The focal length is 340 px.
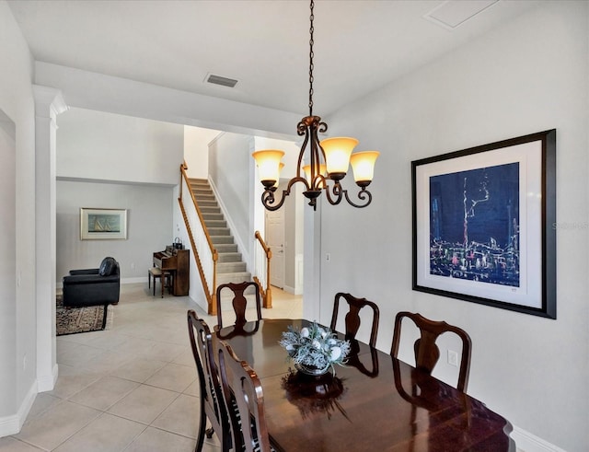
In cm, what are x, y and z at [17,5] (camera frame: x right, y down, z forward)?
(-171, -135, 206)

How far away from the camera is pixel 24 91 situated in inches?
96.7

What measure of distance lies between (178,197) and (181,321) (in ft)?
12.4

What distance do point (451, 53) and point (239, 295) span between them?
8.15 feet

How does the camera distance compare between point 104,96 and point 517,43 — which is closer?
point 517,43

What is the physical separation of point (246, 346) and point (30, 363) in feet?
6.29

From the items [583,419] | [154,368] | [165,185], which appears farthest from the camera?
[165,185]

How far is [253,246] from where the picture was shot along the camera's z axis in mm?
6305

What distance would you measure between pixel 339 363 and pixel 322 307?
7.69 ft

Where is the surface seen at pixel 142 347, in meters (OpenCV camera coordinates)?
(-1.80, 1.44, 3.97)

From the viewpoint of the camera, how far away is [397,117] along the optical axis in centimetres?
303

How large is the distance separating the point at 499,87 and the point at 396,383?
2.00 m

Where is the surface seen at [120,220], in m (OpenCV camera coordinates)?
(-4.24, -0.13, 8.15)

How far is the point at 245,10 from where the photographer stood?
2.07 metres

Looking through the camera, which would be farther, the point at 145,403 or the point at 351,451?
the point at 145,403

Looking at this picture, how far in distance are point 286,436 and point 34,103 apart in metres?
3.15

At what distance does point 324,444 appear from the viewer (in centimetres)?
111

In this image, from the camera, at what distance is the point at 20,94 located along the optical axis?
2367 mm

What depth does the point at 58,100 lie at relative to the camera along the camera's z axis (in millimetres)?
2895

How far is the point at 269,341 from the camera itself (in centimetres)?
212

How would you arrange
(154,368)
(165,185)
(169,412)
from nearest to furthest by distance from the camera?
(169,412)
(154,368)
(165,185)

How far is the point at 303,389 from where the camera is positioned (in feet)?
4.87
